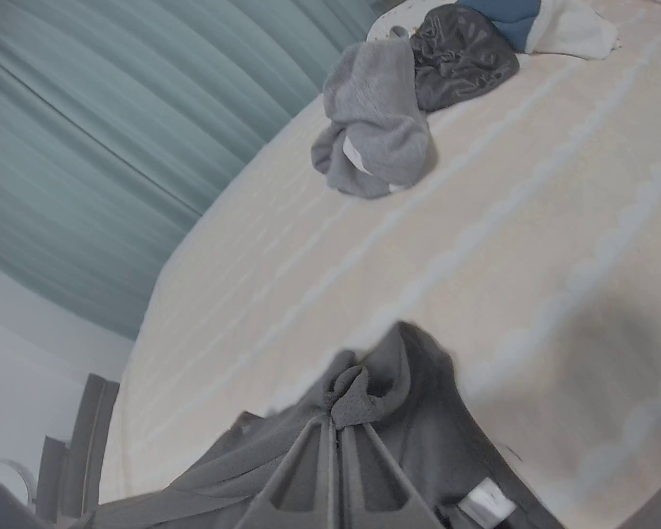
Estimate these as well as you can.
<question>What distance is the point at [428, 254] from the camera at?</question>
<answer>18.3 centimeters</answer>
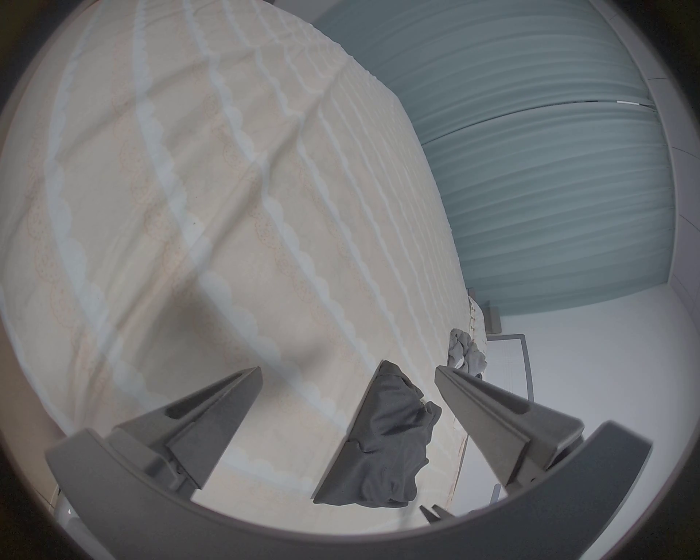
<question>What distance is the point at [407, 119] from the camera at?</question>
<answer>84.9 centimeters</answer>
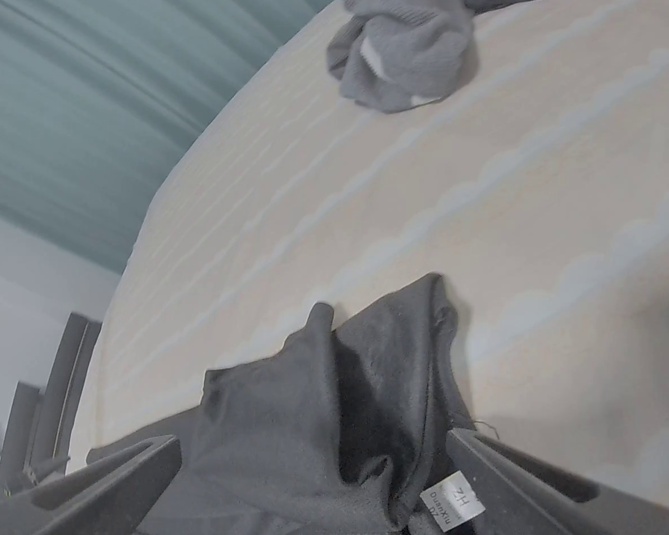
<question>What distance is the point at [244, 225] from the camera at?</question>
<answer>33.6 centimeters</answer>
